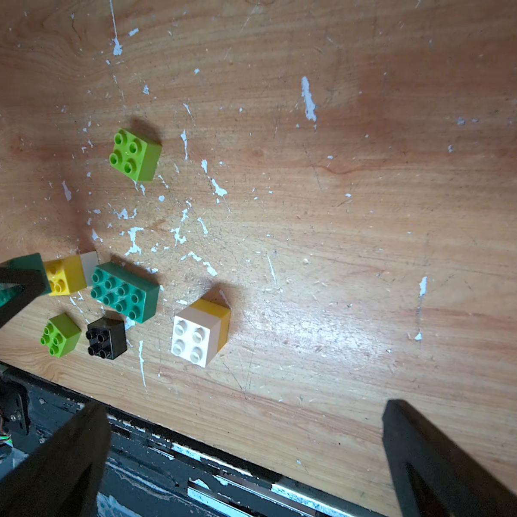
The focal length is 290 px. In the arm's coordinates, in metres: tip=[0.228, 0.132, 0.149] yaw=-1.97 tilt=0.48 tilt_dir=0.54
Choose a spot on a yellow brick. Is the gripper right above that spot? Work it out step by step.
Yellow brick: at (66, 273)
Where the gripper would land: (317, 291)
Error right in the image: about -0.225 m
Error up in the image: about -0.003 m
Image right, in the arm's axes = (cos(yaw), sin(yaw)) = (cos(-1.97), sin(-1.97)) = (-0.389, -0.921)
Image up, in the arm's axes = (-sin(yaw), cos(yaw)) = (0.921, -0.389)
Move = error right * image right + error up * image up = -0.225 * (-0.389, -0.921) + (-0.003) * (0.921, -0.389) = (0.085, 0.208) m
New position = tip + move = (0.228, 0.132) + (0.085, 0.208) = (0.313, 0.340) m
Length of the move = sqrt(0.085^2 + 0.208^2) = 0.225 m
Lined up (within 0.02 m)? 0.225 >= 0.02, so no
